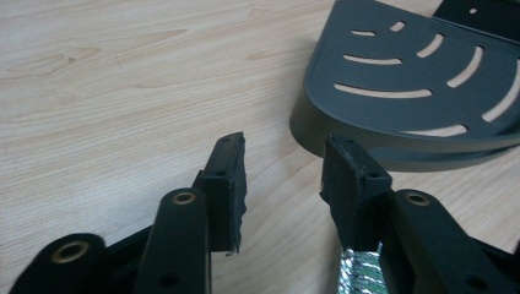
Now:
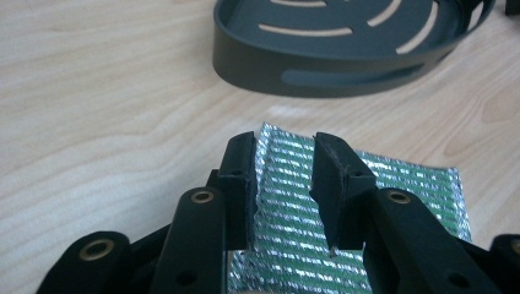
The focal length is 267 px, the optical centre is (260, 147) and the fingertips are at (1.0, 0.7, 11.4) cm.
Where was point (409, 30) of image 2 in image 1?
[494, 93]
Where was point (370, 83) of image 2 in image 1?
[456, 161]
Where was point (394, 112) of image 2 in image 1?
[487, 191]
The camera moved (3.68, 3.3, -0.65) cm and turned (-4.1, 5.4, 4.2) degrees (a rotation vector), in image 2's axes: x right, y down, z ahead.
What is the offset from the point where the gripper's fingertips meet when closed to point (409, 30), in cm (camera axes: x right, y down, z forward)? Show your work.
Match in image 1: (494, 93)
Lens distortion: small
Without the rotation = (494, 93) rotated by (4.1, -5.4, -4.2) degrees = (452, 62)
Disparity in x = 452 - 409 = 43 px
Pixels from centre = 452 - 260 = 192 px
Depth = (focal length * move right - pixels from centre * move ahead) / disparity = (267 * 3.68 - 192 * (-0.65)) / 43 = (982.56 - (-124.8)) / 43 = 1107.36 / 43 = 25.8 cm
Right of the camera ~ 14.5 cm
Down from the camera ~ -11.5 cm
From the fingertips = (right, down, depth) - fingertips = (14.5, -11.5, 25.8) - (1.0, 0.7, 11.4) = (13.5, -12.2, 14.4) cm
Between the fingers? no
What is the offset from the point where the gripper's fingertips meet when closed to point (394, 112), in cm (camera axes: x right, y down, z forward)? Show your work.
Match in image 1: (487, 191)
Lens distortion: small
Without the rotation = (487, 191) rotated by (4.1, -5.4, -4.2) degrees = (447, 155)
Disparity in x = 447 - 394 = 53 px
Pixels from centre = 447 - 260 = 187 px
Depth = (focal length * move right - pixels from centre * move ahead) / disparity = (267 * 3.68 - 187 * (-0.65)) / 53 = (982.56 - (-121.55)) / 53 = 1104.11 / 53 = 20.8 cm
Right of the camera = (x - centre x) * depth / focal length = (394 - 260) * 20.8 / 267 = 10.4 cm
Down from the camera = (y - centre y) * depth / focal length = (112 - 147) * 20.8 / 267 = -2.7 cm
From the fingertips = (right, down, depth) - fingertips = (10.4, -2.7, 20.8) - (1.0, 0.7, 11.4) = (9.4, -3.4, 9.4) cm
Between the fingers? no
